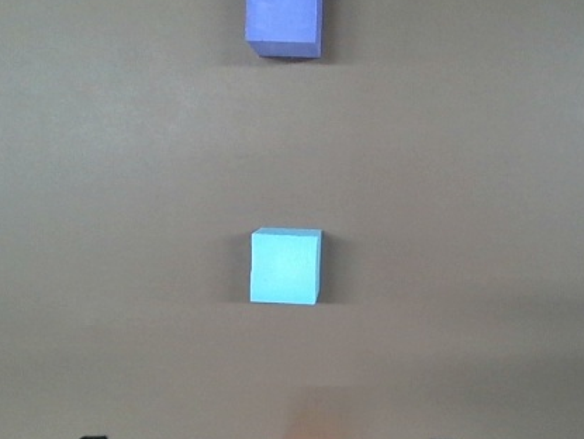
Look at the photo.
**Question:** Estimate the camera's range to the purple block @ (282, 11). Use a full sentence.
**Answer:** The camera sees the purple block @ (282, 11) at a depth of 46.4cm.

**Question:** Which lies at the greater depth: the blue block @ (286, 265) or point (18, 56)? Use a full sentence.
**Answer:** Of the blue block @ (286, 265) and point (18, 56), the one with the larger depth is point (18, 56).

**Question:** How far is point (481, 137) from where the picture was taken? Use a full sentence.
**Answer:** In this image, the depth of point (481, 137) is roughly 51.3cm.

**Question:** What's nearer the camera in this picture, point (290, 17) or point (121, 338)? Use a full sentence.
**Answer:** Between point (290, 17) and point (121, 338), the lens is nearest to point (290, 17).

